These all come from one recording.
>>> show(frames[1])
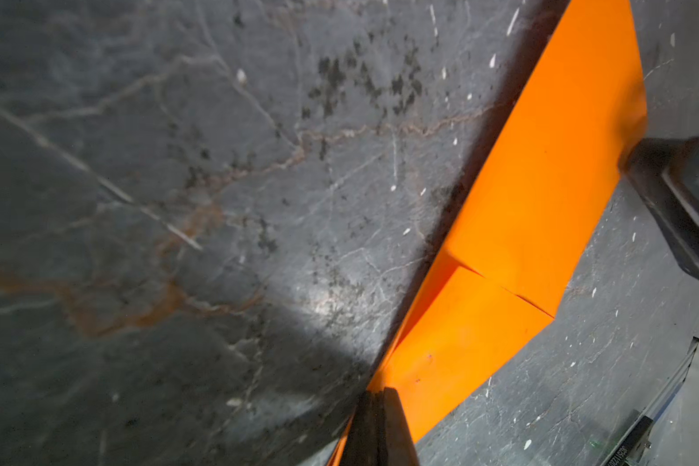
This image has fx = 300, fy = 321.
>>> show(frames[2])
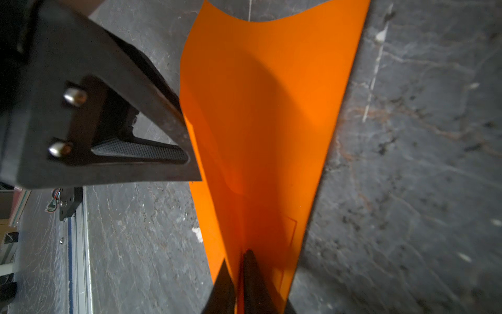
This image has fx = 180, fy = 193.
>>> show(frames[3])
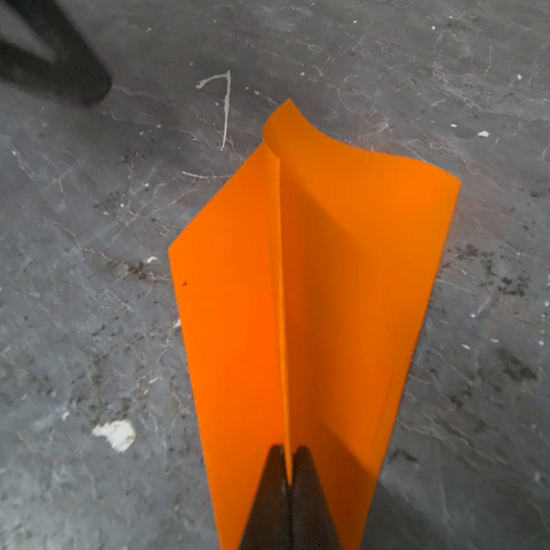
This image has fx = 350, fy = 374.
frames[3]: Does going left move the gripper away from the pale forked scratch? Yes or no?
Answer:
No.
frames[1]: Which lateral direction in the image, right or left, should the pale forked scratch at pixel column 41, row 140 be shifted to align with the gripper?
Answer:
Right.
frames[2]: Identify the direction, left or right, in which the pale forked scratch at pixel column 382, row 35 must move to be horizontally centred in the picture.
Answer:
Left.
